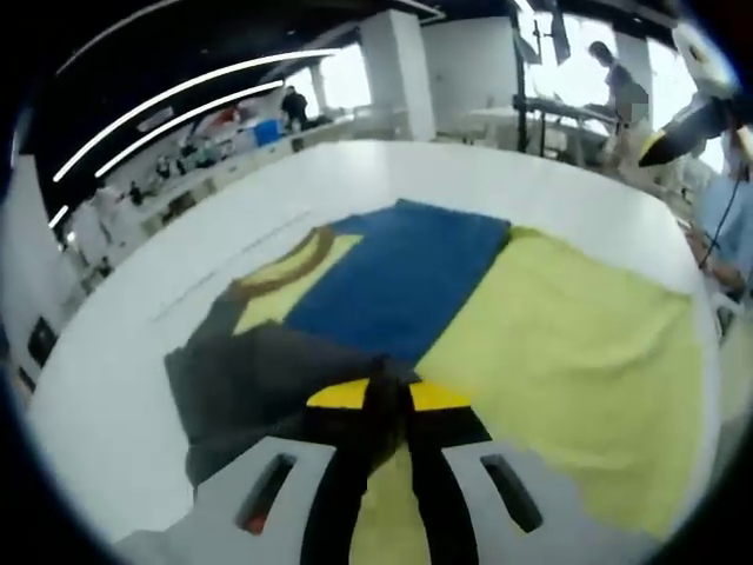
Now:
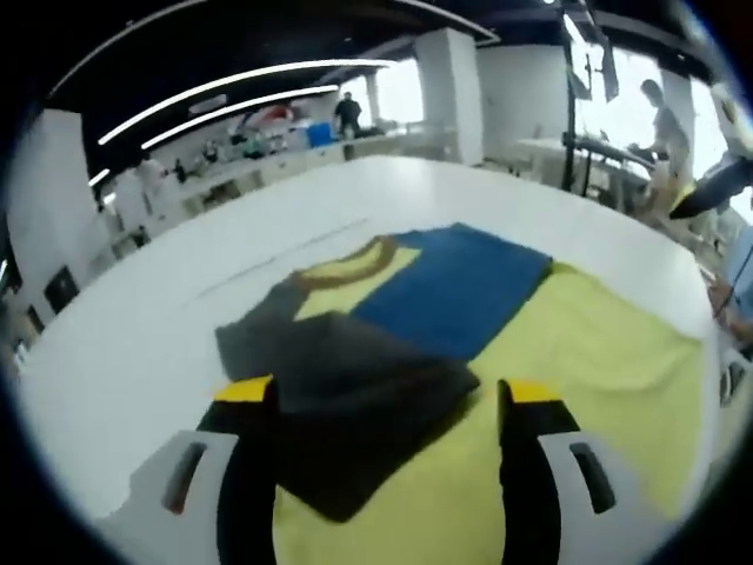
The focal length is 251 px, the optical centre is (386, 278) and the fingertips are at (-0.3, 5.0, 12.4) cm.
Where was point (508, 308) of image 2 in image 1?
[466, 286]
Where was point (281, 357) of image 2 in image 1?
[224, 378]
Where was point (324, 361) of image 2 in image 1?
[259, 382]
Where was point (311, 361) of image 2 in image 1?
[254, 381]
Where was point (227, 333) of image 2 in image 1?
[174, 360]
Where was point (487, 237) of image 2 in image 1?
[431, 210]
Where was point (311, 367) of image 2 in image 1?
[255, 389]
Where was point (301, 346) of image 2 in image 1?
[240, 364]
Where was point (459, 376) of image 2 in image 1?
[400, 376]
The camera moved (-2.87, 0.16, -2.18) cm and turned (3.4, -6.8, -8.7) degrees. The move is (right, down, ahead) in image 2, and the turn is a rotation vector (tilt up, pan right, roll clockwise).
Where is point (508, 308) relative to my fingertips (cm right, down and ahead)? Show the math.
In image 1: (466, 286)
Lens distortion: too large to triangulate
Depth ≈ 19.4 cm
Right of the camera ≈ 10.4 cm
Down from the camera ≈ 2.6 cm
Offset = (right, down, depth) − fingertips = (10.4, 2.6, 19.4) − (-0.3, 5.0, 12.4) = (10.7, -2.4, 7.0) cm
Between the fingers? no
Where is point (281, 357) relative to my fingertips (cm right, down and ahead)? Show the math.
In image 1: (224, 378)
Lens distortion: too large to triangulate
Depth ≈ 17.5 cm
Right of the camera ≈ -8.1 cm
Down from the camera ≈ 6.1 cm
Offset = (right, down, depth) − fingertips = (-8.1, 6.1, 17.5) − (-0.3, 5.0, 12.4) = (-7.8, 1.1, 5.1) cm
Between the fingers? no
